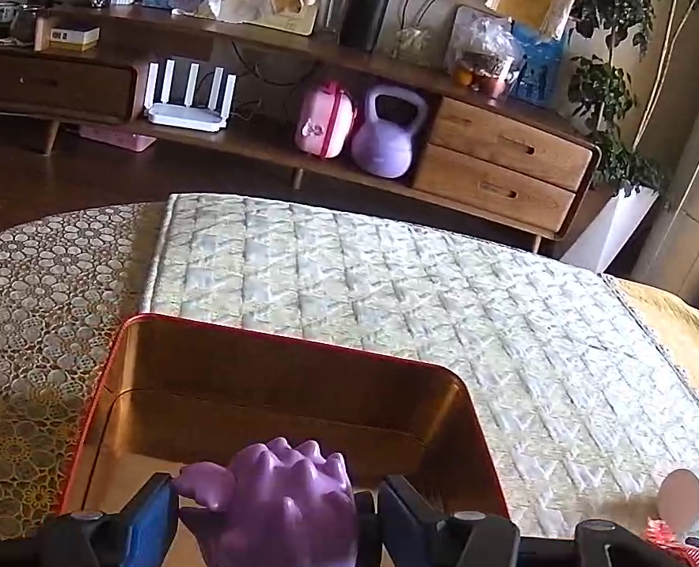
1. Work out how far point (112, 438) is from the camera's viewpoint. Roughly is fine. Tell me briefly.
The depth is 11 inches.
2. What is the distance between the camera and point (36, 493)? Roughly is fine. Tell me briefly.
It's roughly 10 inches from the lens.
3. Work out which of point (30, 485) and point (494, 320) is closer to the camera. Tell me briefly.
Looks like point (30, 485).
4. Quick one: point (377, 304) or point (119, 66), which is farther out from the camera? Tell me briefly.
Point (119, 66) is the farther one.
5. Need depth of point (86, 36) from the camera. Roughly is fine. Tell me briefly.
Estimated at 59 inches.
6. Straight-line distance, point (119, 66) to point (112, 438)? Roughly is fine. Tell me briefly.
Roughly 59 inches.
